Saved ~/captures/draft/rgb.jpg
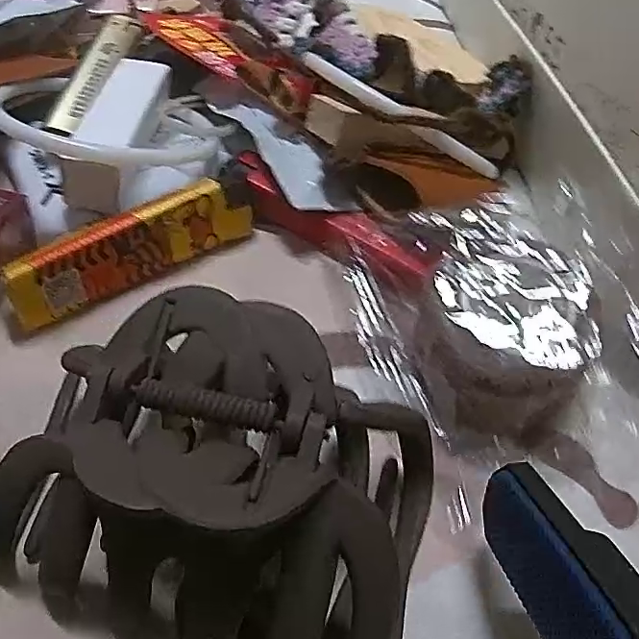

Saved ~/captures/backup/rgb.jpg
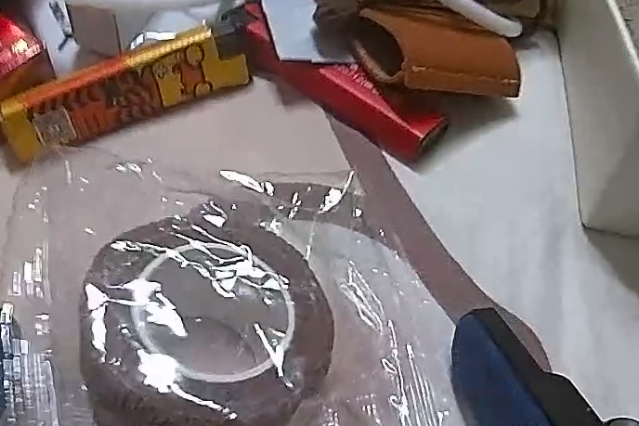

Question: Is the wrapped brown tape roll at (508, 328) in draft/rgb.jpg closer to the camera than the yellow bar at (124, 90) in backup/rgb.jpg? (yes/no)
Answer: yes

